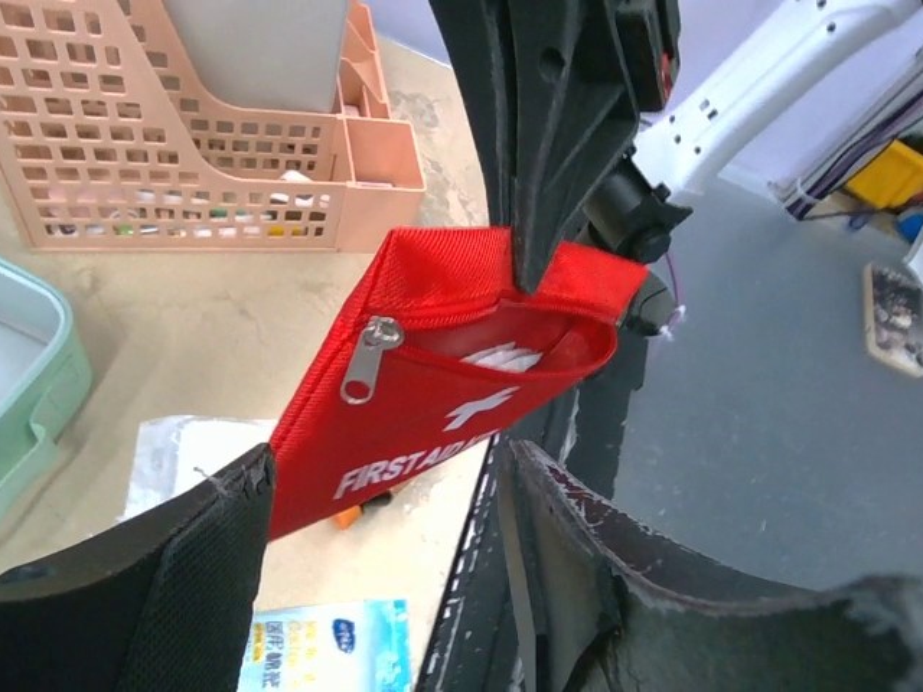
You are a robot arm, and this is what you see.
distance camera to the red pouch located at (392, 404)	19.2 centimetres
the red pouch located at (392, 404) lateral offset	left 0.4 centimetres
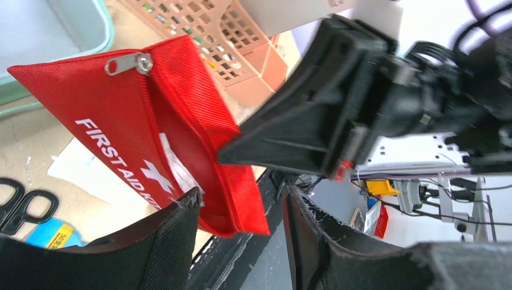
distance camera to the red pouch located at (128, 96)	14.7 centimetres
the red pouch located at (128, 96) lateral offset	left 6.7 centimetres
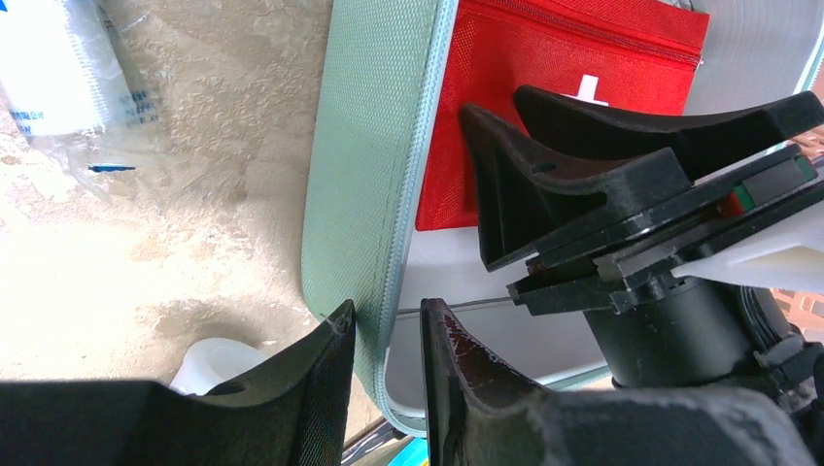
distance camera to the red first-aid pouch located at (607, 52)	22.4 centimetres
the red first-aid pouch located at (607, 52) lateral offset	right 11.0 centimetres
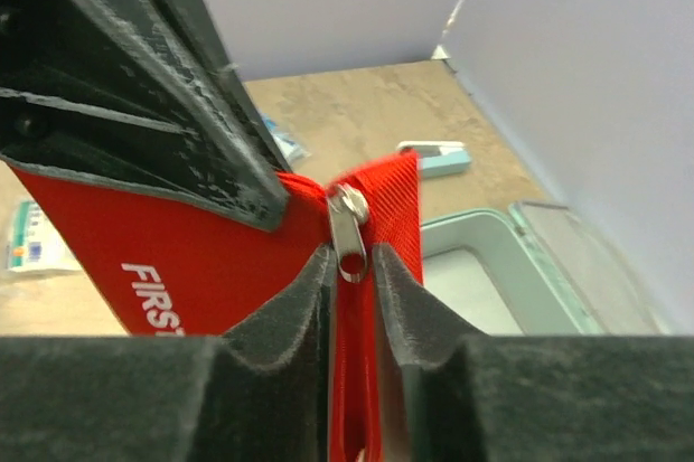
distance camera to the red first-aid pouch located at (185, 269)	16.5 centimetres
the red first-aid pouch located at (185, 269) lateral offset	left 5.8 centimetres
